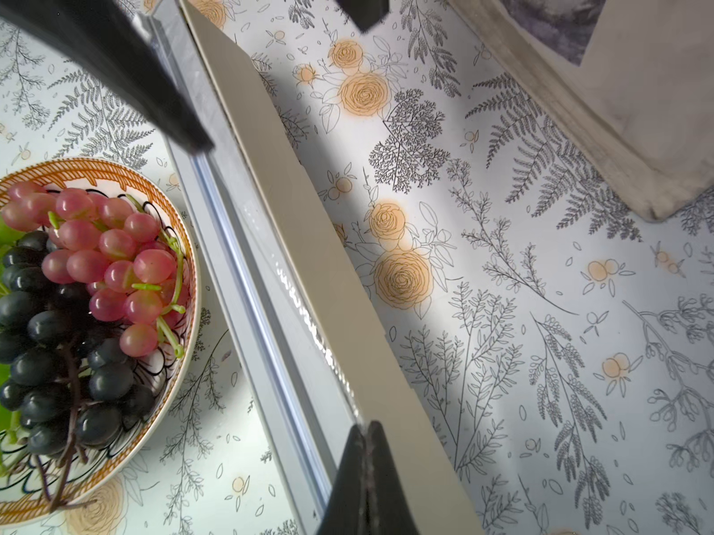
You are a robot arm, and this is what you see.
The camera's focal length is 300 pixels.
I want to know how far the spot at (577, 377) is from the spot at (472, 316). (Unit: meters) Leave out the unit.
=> 0.072
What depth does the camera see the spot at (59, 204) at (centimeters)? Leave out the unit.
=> 18.5
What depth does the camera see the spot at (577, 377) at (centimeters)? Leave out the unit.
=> 18.6
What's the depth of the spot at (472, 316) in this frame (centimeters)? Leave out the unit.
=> 20.1
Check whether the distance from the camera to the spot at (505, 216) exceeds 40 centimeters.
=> No
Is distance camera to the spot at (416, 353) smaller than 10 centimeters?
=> No
